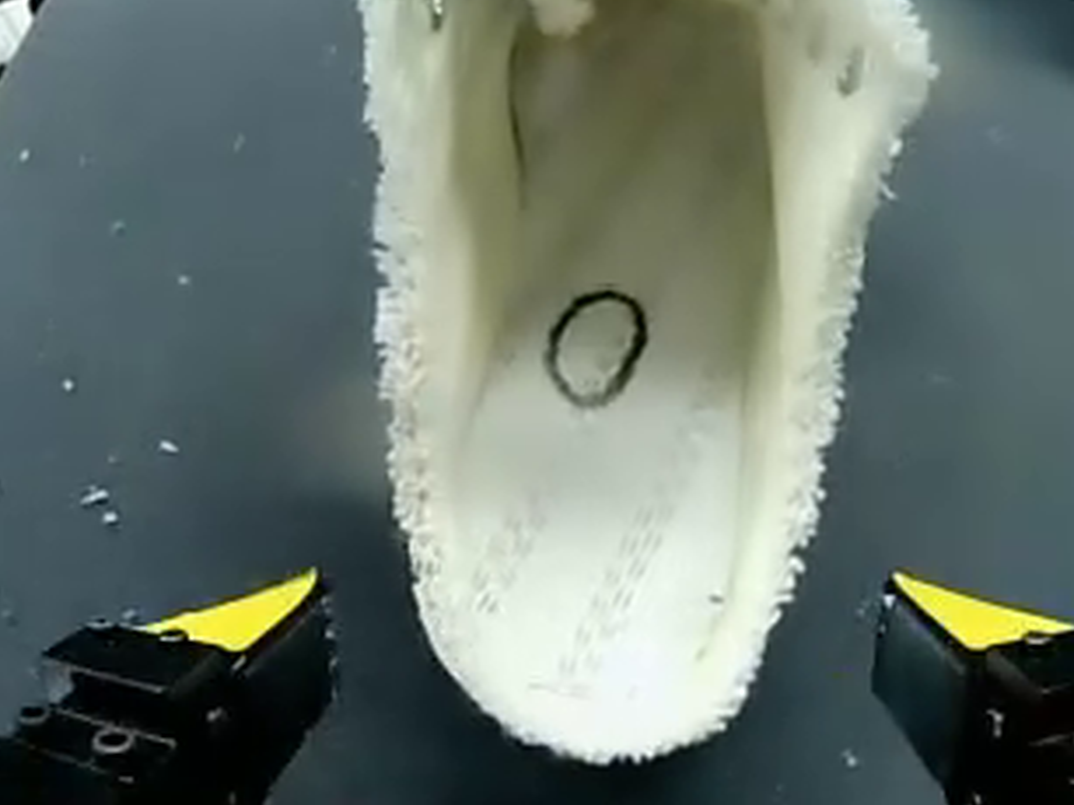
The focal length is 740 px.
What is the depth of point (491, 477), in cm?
15.7
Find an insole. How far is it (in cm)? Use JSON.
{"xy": [596, 467], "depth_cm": 16.2}
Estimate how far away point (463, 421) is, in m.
0.15
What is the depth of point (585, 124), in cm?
20.7
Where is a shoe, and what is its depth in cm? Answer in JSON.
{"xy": [620, 96], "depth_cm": 21.1}
